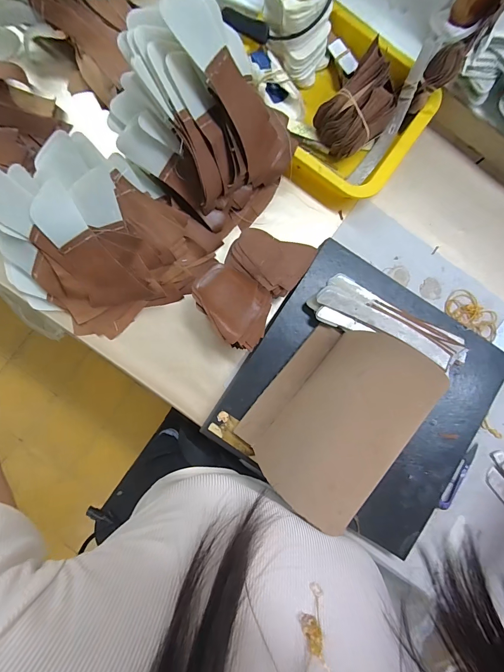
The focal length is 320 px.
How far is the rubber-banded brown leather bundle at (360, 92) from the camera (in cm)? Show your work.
Edge pixels: (389, 62), (321, 145)
True span ≈ 13.4 cm
Span in pixels = √((389 - 321)² + (145 - 62)²) = 107 px
Distance from the camera = focal length · true span / span in pixels = 320 · 13.4 / 107 = 40.1 cm
